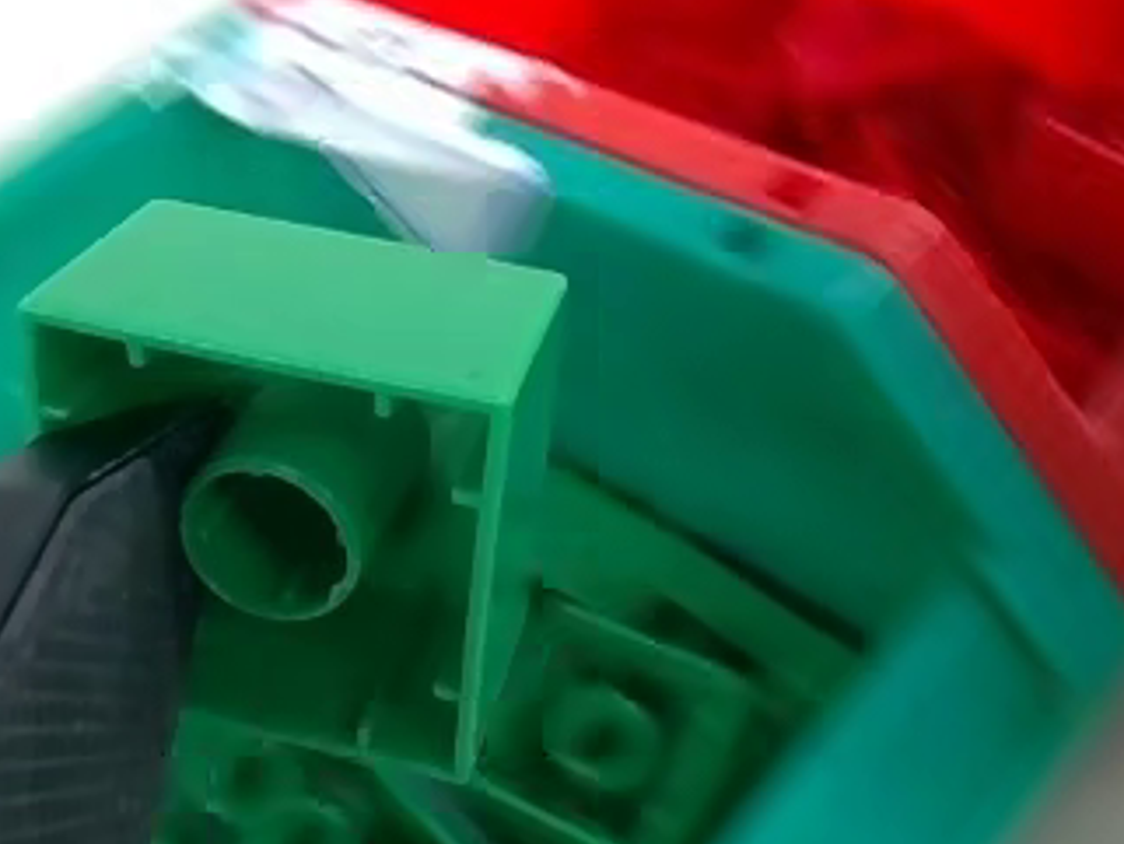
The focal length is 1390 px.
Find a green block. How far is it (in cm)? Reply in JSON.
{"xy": [362, 506], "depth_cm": 9.2}
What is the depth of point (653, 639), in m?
0.19
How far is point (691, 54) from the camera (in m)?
0.27
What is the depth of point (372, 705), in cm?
10.1
